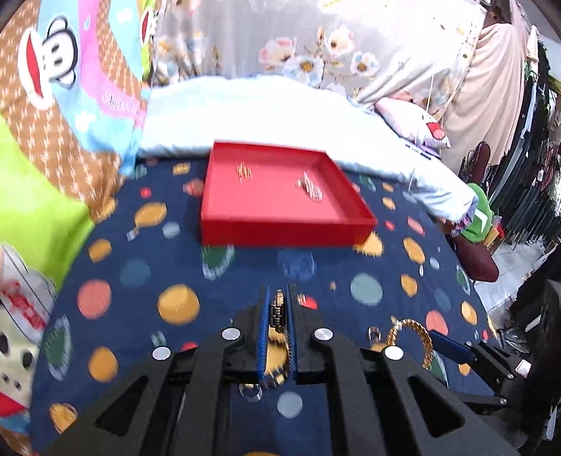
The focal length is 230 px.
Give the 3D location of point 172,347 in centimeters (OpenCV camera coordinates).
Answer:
(-10.4, 11.4, 17.9)

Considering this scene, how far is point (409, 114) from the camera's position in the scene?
0.939m

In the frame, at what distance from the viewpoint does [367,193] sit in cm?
47.7

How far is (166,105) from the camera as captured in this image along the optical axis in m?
0.577

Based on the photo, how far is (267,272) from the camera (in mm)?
272

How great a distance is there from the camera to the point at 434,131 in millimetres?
921

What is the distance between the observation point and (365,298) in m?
0.271

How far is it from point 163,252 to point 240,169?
239 mm

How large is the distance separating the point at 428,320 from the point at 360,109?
1176 mm

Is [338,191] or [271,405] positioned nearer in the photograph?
[271,405]

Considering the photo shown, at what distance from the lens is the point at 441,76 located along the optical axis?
83.9cm

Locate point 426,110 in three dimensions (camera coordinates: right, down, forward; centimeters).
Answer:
(90.8, -72.8, 106.6)

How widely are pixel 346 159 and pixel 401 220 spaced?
0.638ft

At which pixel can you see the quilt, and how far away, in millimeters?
(136, 275), 226 millimeters

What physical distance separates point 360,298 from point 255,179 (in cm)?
28.1

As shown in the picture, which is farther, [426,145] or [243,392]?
[426,145]

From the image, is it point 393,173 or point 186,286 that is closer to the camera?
point 186,286

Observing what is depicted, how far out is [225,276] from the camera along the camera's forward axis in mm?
256
